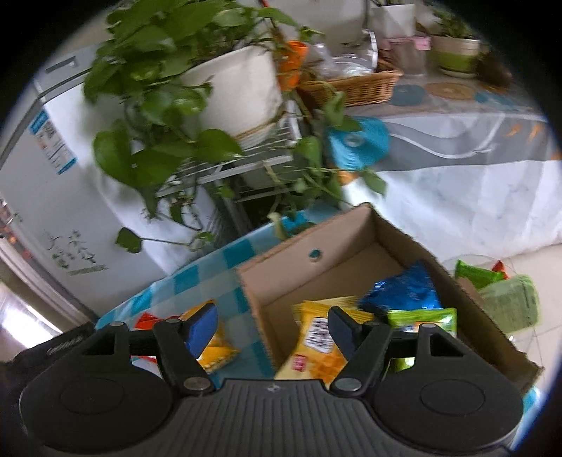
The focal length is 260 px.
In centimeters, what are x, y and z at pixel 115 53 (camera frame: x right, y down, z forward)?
(-19.3, -22.9, 21.5)

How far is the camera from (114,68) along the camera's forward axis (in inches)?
8.33

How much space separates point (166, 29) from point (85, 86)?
208 mm

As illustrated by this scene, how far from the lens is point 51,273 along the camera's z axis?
1.962 feet

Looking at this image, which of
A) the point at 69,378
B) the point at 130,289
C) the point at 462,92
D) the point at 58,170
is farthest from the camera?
the point at 130,289

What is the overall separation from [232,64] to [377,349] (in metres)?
0.350

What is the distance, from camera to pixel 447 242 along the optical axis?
0.498m

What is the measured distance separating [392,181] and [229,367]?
15.69 inches

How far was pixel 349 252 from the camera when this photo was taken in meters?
0.343

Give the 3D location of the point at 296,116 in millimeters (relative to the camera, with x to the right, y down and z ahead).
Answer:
(35, -181, 351)

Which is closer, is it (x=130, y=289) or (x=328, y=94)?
(x=328, y=94)

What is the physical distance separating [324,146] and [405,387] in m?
0.393

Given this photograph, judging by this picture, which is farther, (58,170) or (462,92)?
(462,92)

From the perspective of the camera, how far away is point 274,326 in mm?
315

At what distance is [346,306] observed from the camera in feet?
0.814

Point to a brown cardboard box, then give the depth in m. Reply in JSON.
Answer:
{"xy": [316, 260], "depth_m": 0.333}

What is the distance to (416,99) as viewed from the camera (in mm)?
378

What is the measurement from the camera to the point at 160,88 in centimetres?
26.1
